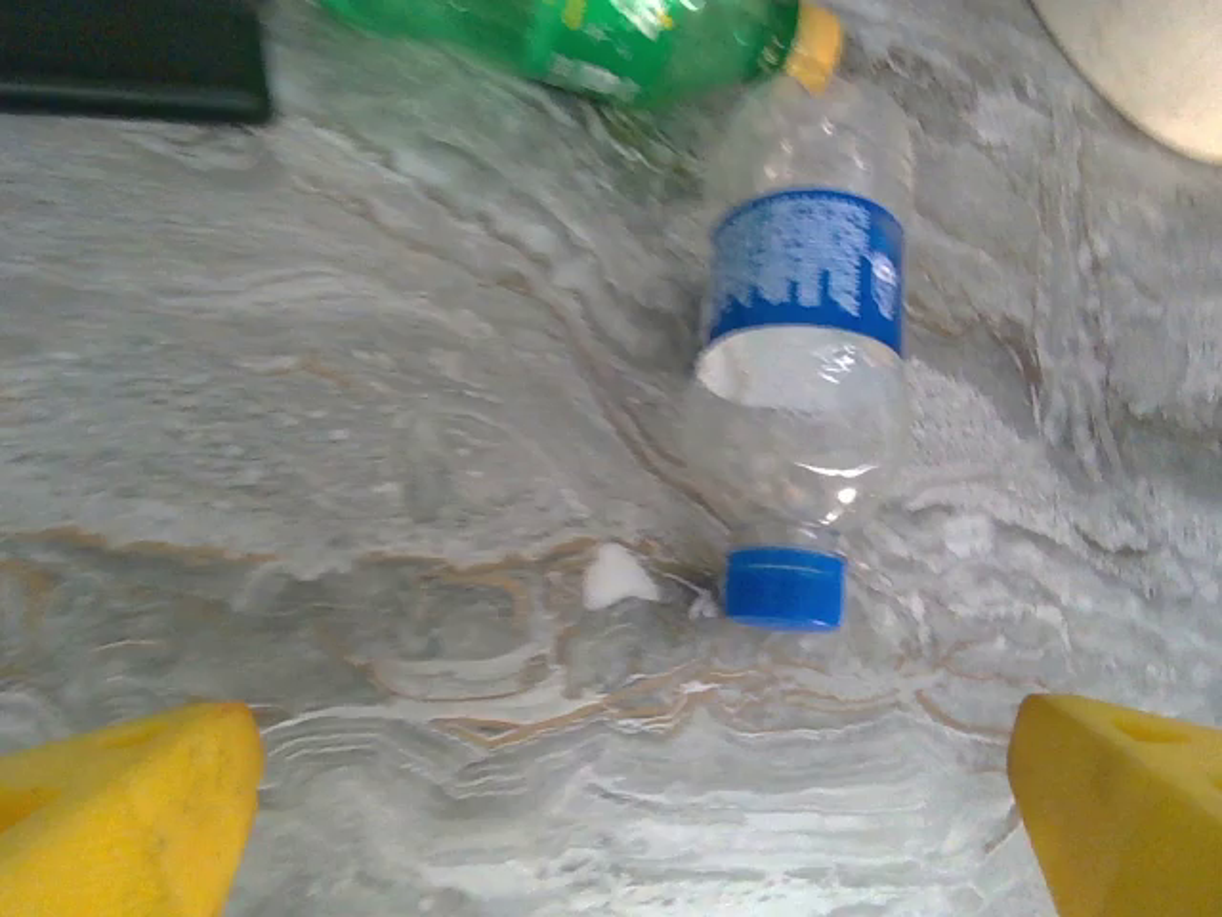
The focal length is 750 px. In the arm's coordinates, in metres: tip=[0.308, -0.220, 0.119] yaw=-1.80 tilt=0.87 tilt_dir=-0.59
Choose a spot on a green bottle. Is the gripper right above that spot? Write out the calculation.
Green bottle: pixel (634, 52)
Where the gripper would land: (466, 737)
Gap right in the image ≈ 0.025 m
Gap up in the image ≈ 0.183 m
Image right, in the arm's axes = (cos(yaw), sin(yaw)) = (cos(-1.80), sin(-1.80)) = (-0.227, -0.974)
Image up, in the arm's axes = (-sin(yaw), cos(yaw)) = (0.974, -0.227)
Move = gap right × image right + gap up × image up = 0.025 × (-0.227, -0.974) + 0.183 × (0.974, -0.227) = (0.173, -0.066) m
Target = tip + move = (0.308, -0.220) + (0.173, -0.066) = (0.481, -0.286) m
Length of the move = √(0.173² + (-0.066)²) = 0.185 m
Lined up (within 0.02 m)? 0.185 ≥ 0.02, so no
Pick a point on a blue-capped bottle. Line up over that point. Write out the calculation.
Blue-capped bottle: pixel (795, 405)
Where the gripper would land: (466, 737)
Gap right in the image ≈ 0.064 m
Gap up in the image ≈ 0.075 m
Image right, in the arm's axes = (cos(yaw), sin(yaw)) = (cos(-1.80), sin(-1.80)) = (-0.227, -0.974)
Image up, in the arm's axes = (-sin(yaw), cos(yaw)) = (0.974, -0.227)
Move = gap right × image right + gap up × image up = 0.064 × (-0.227, -0.974) + 0.075 × (0.974, -0.227) = (0.059, -0.079) m
Target = tip + move = (0.308, -0.220) + (0.059, -0.079) = (0.367, -0.299) m
Length of the move = √(0.059² + (-0.079)²) = 0.099 m
Lined up before the move (within 0.02 m)? 0.099 ≥ 0.02, so no
